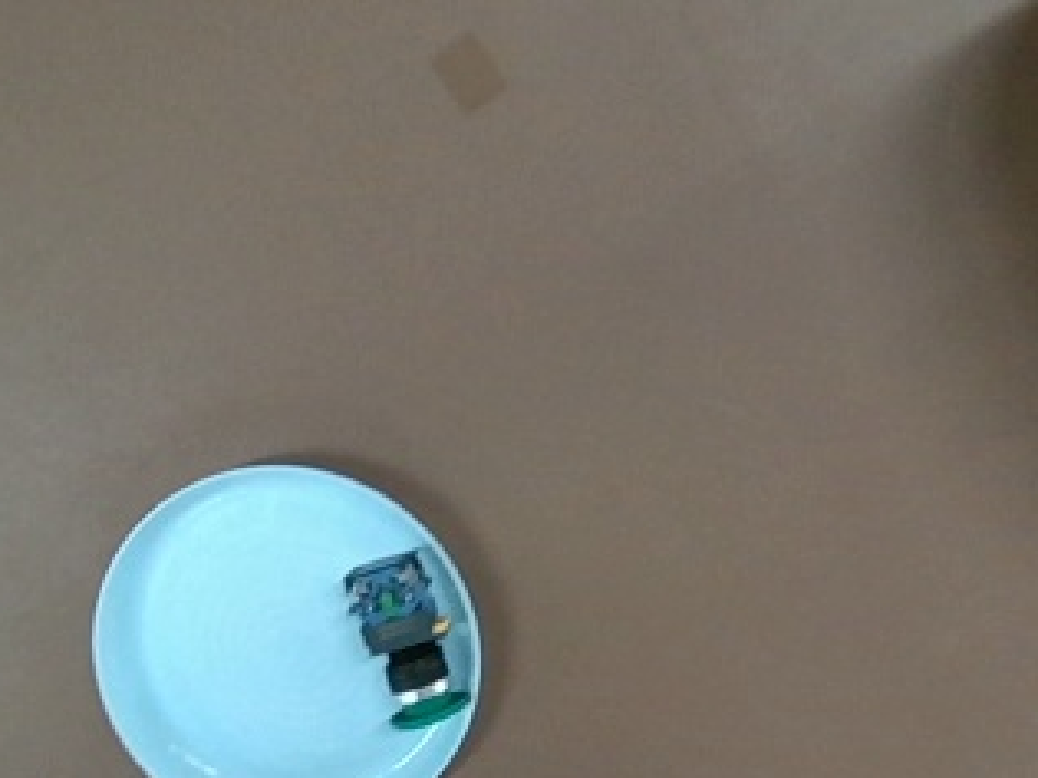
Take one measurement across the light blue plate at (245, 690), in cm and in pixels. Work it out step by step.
Physical size ≈ 18.5 cm
Edge pixels: (93, 651), (479, 651)
Size in the image = 479 - 93 = 386 px
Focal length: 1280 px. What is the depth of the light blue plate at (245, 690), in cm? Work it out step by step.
Distance from the camera = focal length * physical size / size in the image = 1280 * 18.5 / 386 = 61.3 cm
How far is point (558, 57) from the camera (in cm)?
56.2
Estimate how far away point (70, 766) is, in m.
0.64
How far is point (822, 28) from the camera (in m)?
0.56
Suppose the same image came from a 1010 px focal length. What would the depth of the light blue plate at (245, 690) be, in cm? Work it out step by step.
Distance from the camera = focal length * physical size / size in the image = 1010 * 18.5 / 386 = 48.4 cm
